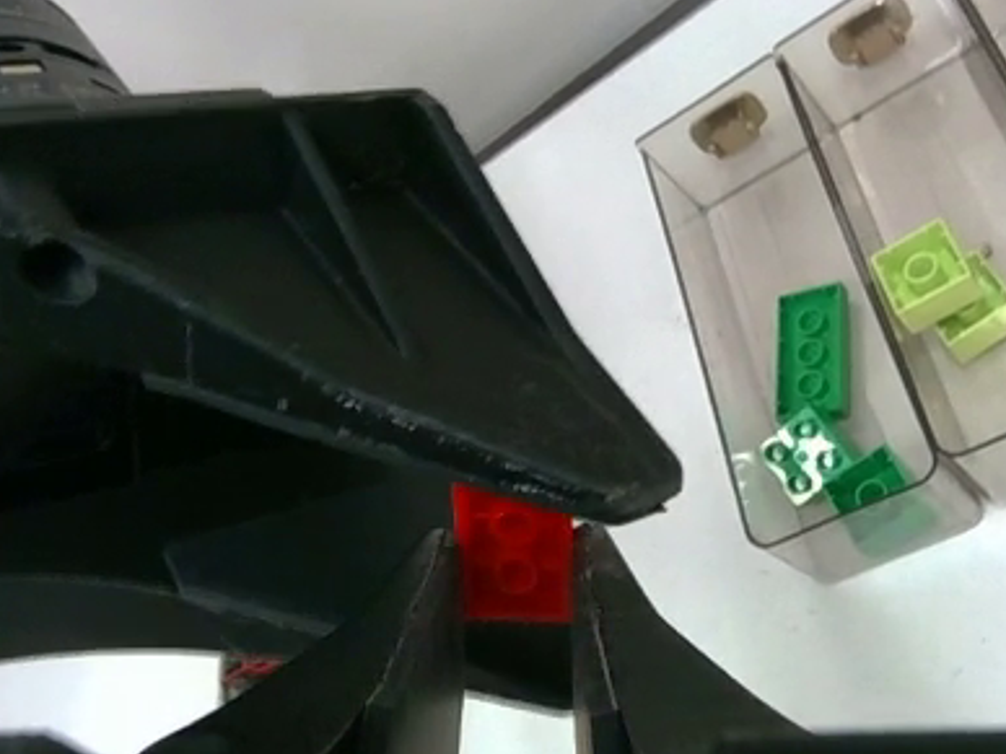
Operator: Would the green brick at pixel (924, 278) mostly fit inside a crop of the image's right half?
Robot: yes
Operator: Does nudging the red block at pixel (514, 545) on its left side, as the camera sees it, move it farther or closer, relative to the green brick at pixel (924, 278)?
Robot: closer
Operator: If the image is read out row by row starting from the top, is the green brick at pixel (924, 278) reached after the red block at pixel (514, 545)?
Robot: no
